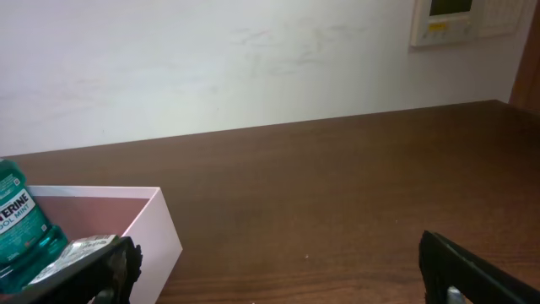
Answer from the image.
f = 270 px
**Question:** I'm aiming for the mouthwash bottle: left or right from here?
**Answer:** left

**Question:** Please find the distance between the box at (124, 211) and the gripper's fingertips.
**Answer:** 10.5 inches

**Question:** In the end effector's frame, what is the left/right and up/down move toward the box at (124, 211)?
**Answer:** left by 6.4 inches, down by 4.6 inches

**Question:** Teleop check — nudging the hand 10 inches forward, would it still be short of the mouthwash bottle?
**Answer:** no

